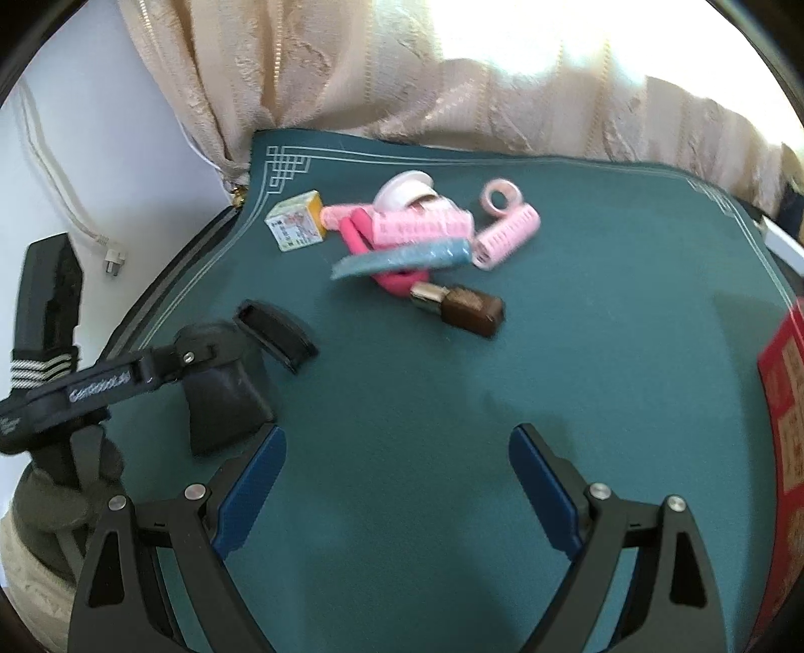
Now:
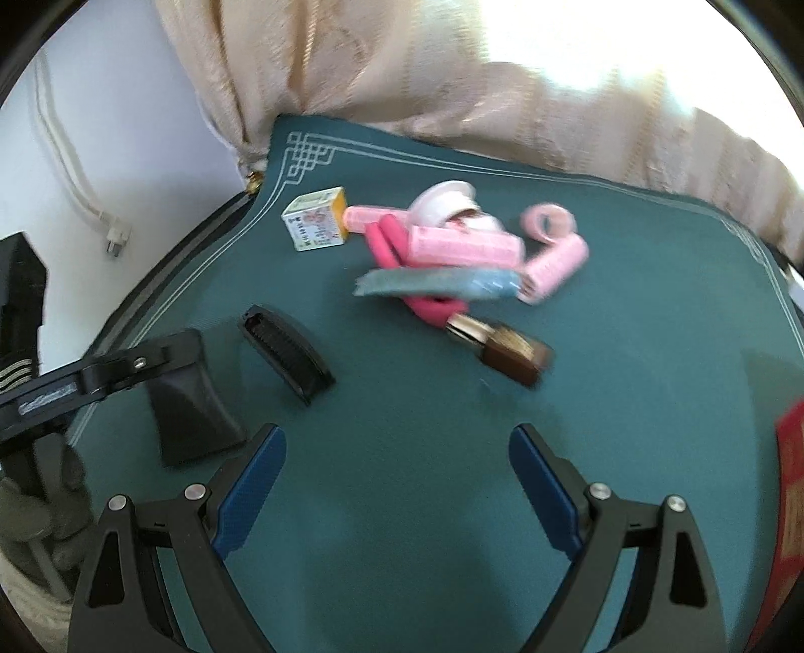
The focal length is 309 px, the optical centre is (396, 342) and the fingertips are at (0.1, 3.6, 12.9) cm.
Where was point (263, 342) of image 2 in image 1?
[255, 328]
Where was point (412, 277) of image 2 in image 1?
[378, 256]
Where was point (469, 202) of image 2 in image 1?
[427, 188]
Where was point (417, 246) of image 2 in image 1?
[378, 229]
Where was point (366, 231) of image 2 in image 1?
[340, 226]
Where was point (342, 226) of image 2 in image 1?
[320, 225]
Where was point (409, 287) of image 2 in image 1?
[375, 265]
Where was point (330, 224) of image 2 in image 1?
[308, 224]
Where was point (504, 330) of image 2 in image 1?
[458, 289]
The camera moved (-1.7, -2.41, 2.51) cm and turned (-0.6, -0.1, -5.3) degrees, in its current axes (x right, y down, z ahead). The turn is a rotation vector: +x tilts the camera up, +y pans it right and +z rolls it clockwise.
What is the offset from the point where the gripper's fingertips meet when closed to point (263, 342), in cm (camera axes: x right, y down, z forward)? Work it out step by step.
Same point in image 1: (255, 328)
Lens distortion: too large to triangulate
Depth by eye: about 19.0 cm
Right of the camera: about -8.7 cm
Down from the camera: about 0.0 cm
From the fingertips = (right, down, depth) - fingertips = (-8.7, 0.0, 19.0) - (0.1, 3.6, 12.9) = (-8.8, -3.6, 6.1) cm
Is that point where the fingertips would close? no
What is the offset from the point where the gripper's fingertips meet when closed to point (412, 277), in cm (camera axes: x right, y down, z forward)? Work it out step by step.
Same point in image 1: (378, 256)
Lens distortion: small
Without the rotation = (378, 256) rotated by (0.6, 0.1, 5.3) degrees = (387, 251)
Disparity in y = 251 - 277 = -26 px
Pixels from centre = 251 - 342 = -91 px
Depth = (focal length * move down - pixels from centre * move ahead) / disparity = (309 * (-2.41) - (-91) * 2.51) / (-26) = (-744.69 - (-228.41)) / (-26) = -516.28 / (-26) = 19.9 cm
Right of the camera = (x - centre x) * depth / focal length = (412 - 396) * 19.9 / 309 = 1.0 cm
Down from the camera = (y - centre y) * depth / focal length = (277 - 342) * 19.9 / 309 = -4.2 cm
From the fingertips = (right, down, depth) - fingertips = (1.0, -4.2, 19.9) - (0.1, 3.6, 12.9) = (0.9, -7.8, 7.0) cm
Is that point where the fingertips would close? no
